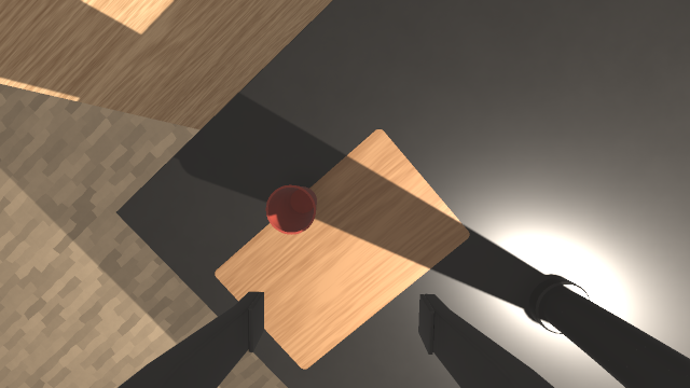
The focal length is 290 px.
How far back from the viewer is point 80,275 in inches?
56.14

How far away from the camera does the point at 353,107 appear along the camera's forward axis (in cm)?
46.6

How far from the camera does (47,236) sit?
1409 mm

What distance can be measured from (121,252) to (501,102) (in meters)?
1.70

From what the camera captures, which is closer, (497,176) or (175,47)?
(497,176)

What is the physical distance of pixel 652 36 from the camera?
44.7cm

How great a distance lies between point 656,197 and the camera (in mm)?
472

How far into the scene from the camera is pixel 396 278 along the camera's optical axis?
0.49 m

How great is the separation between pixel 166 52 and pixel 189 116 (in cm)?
34.8

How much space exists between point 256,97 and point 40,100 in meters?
1.57

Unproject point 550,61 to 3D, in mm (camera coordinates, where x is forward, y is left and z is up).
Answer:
(454, -323, 207)

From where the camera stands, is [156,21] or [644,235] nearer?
[644,235]

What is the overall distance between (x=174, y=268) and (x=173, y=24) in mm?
562

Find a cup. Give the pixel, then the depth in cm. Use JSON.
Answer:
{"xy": [291, 209], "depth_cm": 47.2}

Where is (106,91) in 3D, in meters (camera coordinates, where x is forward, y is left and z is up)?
(0.686, 0.567, 0.245)

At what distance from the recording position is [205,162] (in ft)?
1.57

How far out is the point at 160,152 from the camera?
135.7 cm

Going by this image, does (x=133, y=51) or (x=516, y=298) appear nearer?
(x=516, y=298)
